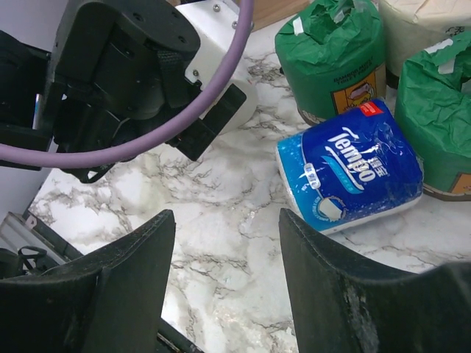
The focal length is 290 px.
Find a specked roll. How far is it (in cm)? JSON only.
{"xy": [350, 170], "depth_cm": 24.8}
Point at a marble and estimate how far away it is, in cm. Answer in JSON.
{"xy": [228, 301], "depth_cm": 35.6}
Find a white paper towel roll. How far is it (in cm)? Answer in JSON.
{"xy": [416, 23], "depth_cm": 26.3}
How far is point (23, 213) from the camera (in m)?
0.675
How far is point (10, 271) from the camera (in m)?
0.408
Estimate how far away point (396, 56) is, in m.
0.313
